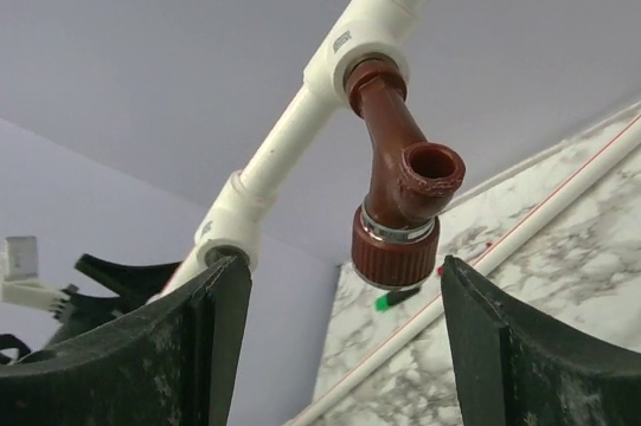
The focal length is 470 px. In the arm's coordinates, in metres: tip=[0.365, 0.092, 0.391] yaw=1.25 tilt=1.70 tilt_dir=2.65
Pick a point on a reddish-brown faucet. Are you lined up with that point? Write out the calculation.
Reddish-brown faucet: at (399, 188)
Spot straight below the gripper: below the image
Offset right in the image ≈ 0.030 m
Offset up in the image ≈ 0.012 m
Image right, in the arm's axes = (cos(yaw), sin(yaw)) = (cos(1.25), sin(1.25)) = (0.315, 0.949)
Image up, in the arm's axes = (-sin(yaw), cos(yaw)) = (-0.949, 0.315)
Move = offset right × image right + offset up × image up = 0.030 × (0.315, 0.949) + 0.012 × (-0.949, 0.315) = (-0.002, 0.032) m
Target = tip + move = (0.365, 0.092) + (-0.002, 0.032) = (0.363, 0.124) m
Distance to move = √((-0.002)² + 0.032²) = 0.032 m
Lined up (within 0.02 m)? 0.032 ≥ 0.02, so no
